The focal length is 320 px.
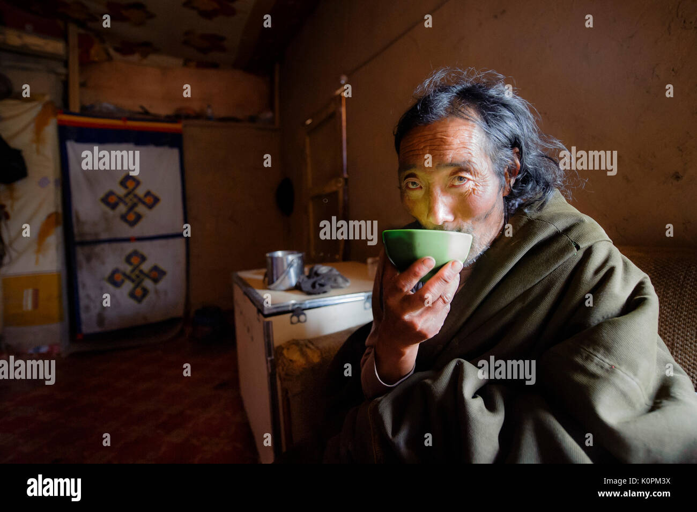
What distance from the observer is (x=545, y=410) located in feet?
1.77

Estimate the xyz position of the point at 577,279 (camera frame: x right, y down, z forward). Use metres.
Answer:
(0.47, 0.05, 0.65)

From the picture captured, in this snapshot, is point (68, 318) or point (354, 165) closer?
point (354, 165)

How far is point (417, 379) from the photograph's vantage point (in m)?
0.68

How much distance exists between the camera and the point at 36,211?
3217 mm

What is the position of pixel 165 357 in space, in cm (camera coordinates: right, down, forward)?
(-186, 103, 323)

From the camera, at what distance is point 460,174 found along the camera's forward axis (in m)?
0.74

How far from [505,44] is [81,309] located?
4.31 metres

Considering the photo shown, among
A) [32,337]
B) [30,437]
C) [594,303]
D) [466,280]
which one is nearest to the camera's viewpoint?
[594,303]

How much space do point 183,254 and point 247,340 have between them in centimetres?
272

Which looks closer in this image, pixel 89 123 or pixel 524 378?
pixel 524 378

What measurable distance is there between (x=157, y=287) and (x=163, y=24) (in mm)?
2842

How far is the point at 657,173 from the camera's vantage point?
0.95 metres

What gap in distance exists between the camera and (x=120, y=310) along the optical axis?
11.7 ft

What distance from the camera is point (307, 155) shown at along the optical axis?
3268 millimetres

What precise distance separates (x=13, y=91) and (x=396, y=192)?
4.04 metres

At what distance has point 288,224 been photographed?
173 inches

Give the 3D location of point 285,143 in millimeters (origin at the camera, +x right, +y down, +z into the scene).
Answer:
(-823, -1475, 4148)

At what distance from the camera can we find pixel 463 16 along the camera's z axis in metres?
1.47

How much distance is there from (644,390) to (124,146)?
4.49 meters

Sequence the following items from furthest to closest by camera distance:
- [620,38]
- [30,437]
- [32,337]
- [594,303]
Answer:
[32,337]
[30,437]
[620,38]
[594,303]

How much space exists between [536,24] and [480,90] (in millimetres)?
694

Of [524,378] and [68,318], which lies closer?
[524,378]
